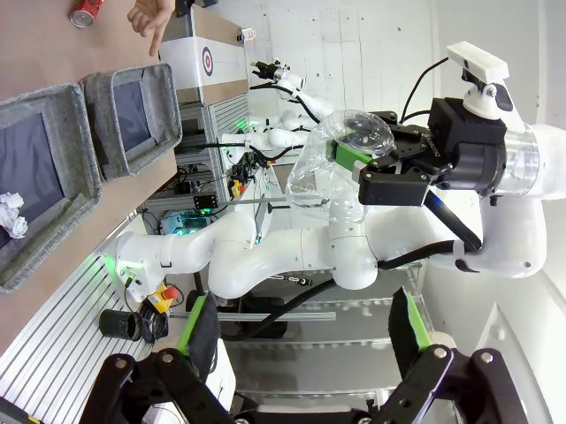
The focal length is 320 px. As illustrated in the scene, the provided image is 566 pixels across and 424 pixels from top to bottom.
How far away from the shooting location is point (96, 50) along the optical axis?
0.538 metres

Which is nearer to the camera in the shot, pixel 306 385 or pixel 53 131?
pixel 53 131

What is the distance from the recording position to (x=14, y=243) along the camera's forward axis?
0.354 metres

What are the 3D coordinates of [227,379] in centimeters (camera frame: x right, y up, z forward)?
(-28.0, -76.4, 136.1)

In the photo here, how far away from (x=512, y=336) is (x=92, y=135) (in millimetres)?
2481

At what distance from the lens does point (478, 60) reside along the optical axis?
217 mm

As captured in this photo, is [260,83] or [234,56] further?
[260,83]

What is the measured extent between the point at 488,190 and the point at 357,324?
3.422 meters

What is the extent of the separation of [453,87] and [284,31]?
1759 millimetres

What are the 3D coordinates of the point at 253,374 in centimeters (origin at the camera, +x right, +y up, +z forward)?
(-35.1, -163.0, 304.8)

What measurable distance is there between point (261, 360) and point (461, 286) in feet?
7.124

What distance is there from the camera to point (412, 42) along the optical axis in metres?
2.789

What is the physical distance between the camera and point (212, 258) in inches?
30.59

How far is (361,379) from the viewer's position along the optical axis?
9.059ft

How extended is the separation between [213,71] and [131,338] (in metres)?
1.579

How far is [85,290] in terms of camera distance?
0.694 m

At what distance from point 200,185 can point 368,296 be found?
251.2cm

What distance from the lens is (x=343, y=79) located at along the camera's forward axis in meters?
3.066

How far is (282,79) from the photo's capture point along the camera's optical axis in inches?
71.49

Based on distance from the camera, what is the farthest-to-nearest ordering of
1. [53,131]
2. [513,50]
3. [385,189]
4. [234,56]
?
[234,56] → [513,50] → [53,131] → [385,189]

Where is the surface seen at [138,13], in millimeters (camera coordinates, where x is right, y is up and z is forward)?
(-285, 389, 479)

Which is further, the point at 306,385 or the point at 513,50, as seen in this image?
the point at 306,385

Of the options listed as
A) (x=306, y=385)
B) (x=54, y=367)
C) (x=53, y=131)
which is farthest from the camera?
(x=306, y=385)
